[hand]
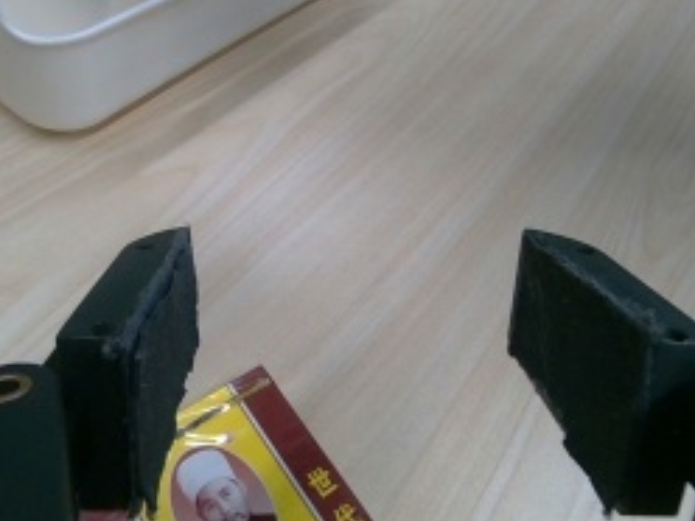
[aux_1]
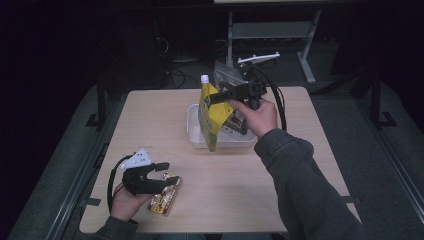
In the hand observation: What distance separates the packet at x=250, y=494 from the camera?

5.9 inches

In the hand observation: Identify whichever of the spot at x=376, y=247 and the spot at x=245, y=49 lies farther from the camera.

The spot at x=245, y=49

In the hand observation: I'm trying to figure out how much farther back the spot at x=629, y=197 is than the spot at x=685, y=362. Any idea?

8.4 inches

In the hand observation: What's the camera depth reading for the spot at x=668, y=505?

3.0 inches

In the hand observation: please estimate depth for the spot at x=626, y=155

11.9 inches

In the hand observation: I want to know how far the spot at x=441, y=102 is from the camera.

11.7 inches

